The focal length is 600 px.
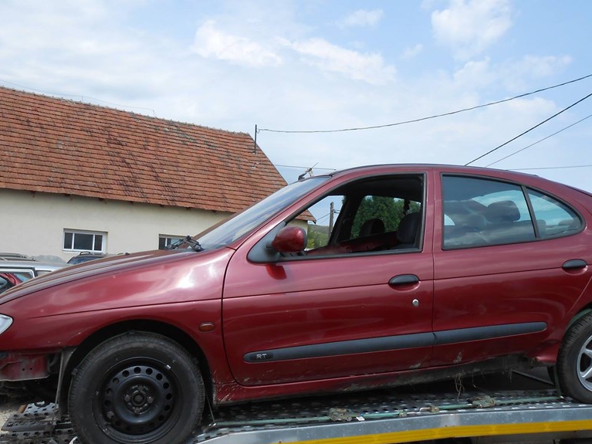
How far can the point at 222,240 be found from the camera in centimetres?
364

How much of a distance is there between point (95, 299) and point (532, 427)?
265 cm

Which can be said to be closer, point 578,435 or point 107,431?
point 107,431

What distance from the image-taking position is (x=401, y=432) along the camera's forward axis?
338 cm

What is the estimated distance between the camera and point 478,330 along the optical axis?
3.61 metres

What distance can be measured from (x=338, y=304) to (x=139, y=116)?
54.5 feet

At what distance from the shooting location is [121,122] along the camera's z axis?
59.4 feet

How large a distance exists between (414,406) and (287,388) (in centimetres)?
82

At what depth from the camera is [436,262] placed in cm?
359

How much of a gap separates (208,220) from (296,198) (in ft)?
43.8

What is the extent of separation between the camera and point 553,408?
3.65 m

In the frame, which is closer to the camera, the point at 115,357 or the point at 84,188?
the point at 115,357

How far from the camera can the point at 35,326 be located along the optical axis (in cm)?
306

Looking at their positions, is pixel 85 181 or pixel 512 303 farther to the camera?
pixel 85 181

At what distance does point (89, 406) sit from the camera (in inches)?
120

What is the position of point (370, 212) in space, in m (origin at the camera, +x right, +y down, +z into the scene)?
(0.56, -0.07, 4.52)

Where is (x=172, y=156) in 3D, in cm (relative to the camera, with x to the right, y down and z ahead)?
(-360, -191, 1786)

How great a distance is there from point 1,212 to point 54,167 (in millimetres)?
1712

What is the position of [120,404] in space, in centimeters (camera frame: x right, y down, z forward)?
(-90, 94, 310)

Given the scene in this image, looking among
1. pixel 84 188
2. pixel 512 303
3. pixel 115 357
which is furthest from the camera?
pixel 84 188

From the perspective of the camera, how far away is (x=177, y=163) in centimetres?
1774

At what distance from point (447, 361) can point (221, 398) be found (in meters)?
1.37

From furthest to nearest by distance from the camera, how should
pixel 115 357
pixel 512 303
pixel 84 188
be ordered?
pixel 84 188
pixel 512 303
pixel 115 357
